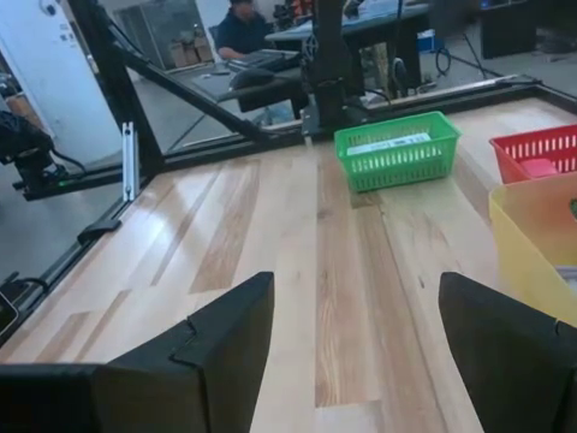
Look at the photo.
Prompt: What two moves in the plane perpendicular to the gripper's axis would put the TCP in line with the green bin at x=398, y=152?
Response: 8.2 centimetres to the right, then 3.5 centimetres down

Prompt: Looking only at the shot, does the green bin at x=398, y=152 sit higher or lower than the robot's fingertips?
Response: Higher

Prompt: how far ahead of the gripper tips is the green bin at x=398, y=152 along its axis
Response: About 37.7 centimetres

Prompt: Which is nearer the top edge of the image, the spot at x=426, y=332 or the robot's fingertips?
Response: The robot's fingertips

